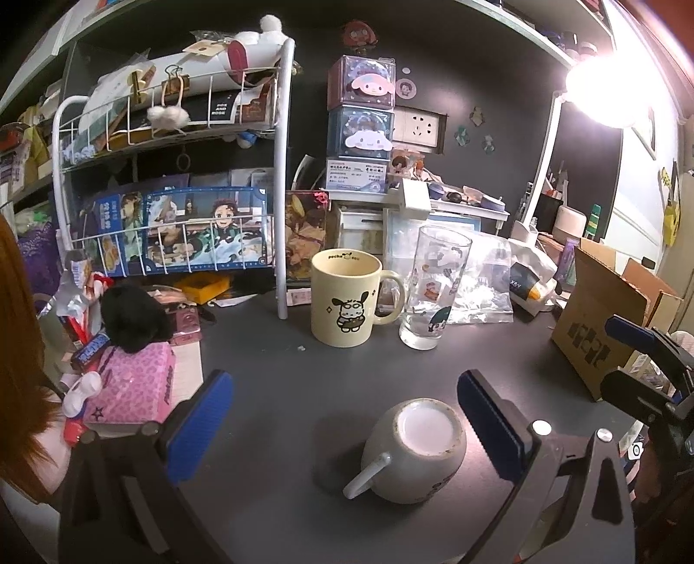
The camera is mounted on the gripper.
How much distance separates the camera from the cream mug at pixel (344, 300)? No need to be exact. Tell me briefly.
I'd estimate 11 inches.
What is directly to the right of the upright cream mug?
It is a clear drinking glass with printed designs.
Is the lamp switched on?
Yes, it's on.
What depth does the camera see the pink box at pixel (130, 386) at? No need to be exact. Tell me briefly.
About 7 inches from the camera.
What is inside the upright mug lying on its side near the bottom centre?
That mug isn't upright; it is tipped over with its base showing, so its inside can't be seen.
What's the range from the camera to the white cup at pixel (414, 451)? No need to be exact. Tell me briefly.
The camera is 5 inches from the white cup at pixel (414, 451).
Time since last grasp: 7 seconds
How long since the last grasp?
The last grasp was 7 seconds ago.
